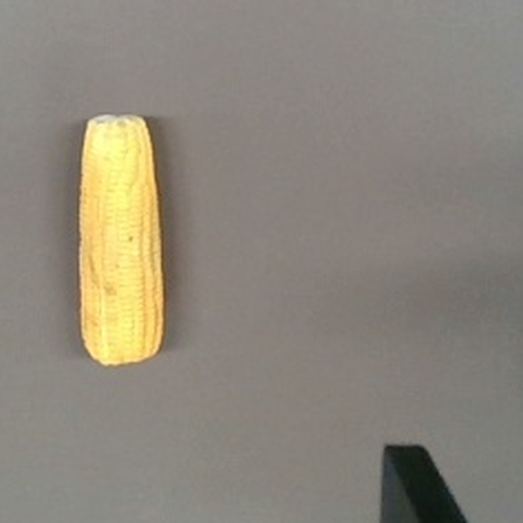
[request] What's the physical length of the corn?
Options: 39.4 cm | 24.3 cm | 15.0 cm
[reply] 15.0 cm
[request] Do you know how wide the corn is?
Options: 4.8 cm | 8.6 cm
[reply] 4.8 cm
